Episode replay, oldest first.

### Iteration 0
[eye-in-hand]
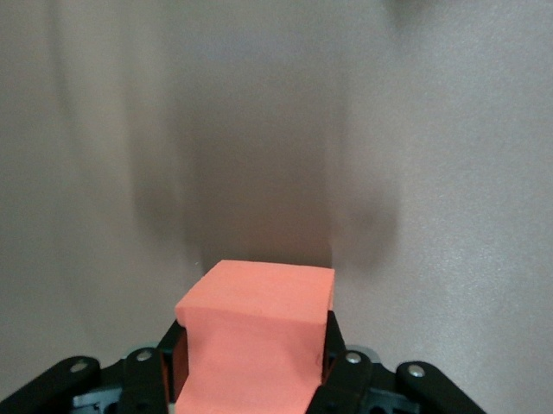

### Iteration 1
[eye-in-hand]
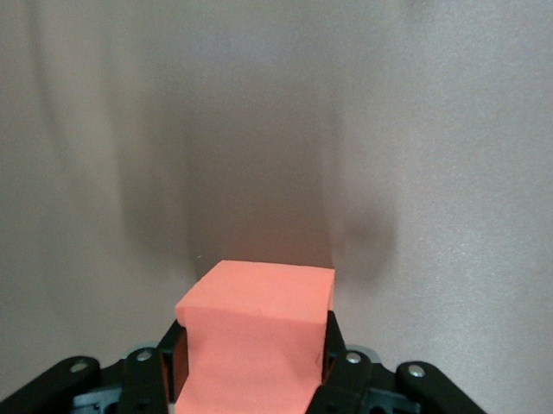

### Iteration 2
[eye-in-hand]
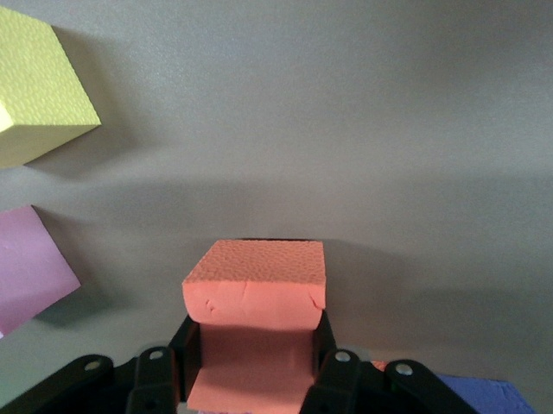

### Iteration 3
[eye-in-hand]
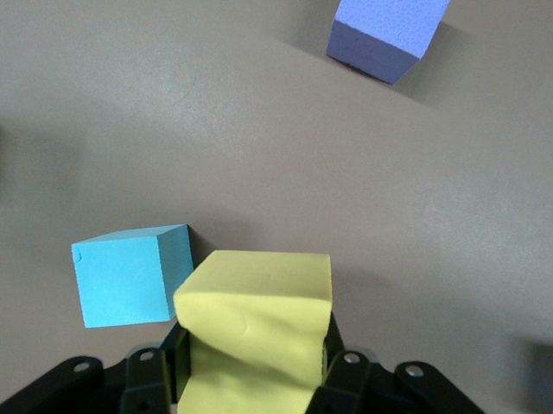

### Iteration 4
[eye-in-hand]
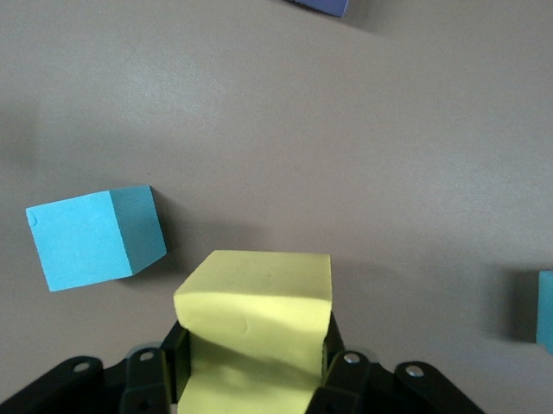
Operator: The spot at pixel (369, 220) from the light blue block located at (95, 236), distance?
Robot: approx. 19.9 cm
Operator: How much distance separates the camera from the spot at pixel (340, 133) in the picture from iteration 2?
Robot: approx. 18.4 cm
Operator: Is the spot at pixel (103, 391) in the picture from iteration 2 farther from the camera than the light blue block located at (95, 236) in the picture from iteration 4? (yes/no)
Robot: no
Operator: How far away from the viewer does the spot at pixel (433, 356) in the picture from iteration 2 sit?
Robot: approx. 21.0 cm
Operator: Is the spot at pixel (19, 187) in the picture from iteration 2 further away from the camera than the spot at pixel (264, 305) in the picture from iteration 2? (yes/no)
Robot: yes
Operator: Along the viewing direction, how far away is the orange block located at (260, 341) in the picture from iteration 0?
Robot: approx. 13.0 cm
